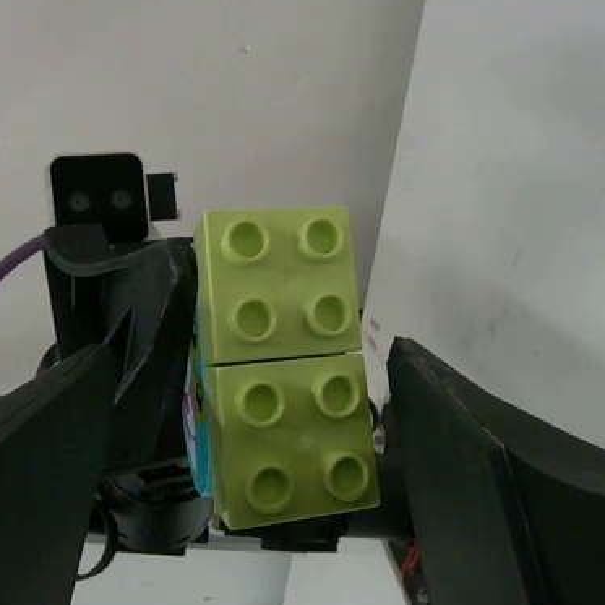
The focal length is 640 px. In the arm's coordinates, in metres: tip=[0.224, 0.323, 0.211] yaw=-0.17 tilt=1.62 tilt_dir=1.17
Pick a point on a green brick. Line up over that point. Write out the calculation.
Green brick: at (276, 266)
Going straight down, the gripper lands: right of the picture
Error right in the picture ≈ 0.025 m (as if seen from straight overhead; perspective puts the point's pixel left of the landing spot)
Error up in the picture ≈ -0.001 m
Picture right, in the arm's axes = (cos(yaw), sin(yaw)) = (cos(-0.17), sin(-0.17)) = (0.986, -0.169)
Picture up, in the arm's axes = (-sin(yaw), cos(yaw)) = (0.169, 0.986)
Move = error right * picture right + error up * picture up = 0.025 * (0.986, -0.169) + (-0.001) * (0.169, 0.986) = (0.024, -0.005) m
Target = tip + move = (0.224, 0.323) + (0.024, -0.005) = (0.248, 0.318) m
Length of the move = sqrt(0.024^2 + (-0.005)^2) = 0.025 m
Lined up to begin with (within 0.02 m)? 0.025 >= 0.02, so no
